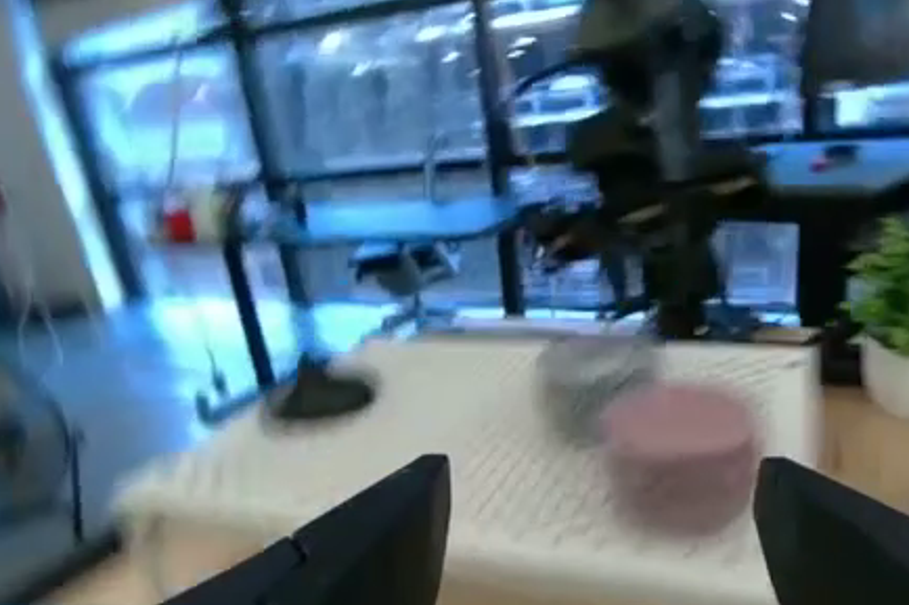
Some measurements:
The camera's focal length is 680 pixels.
The forward offset of the board at (x=493, y=476) from the gripper's fingertips along the approach axis is 18.8 cm.
Relative to my fingers, the board at (x=493, y=476) is on my left.
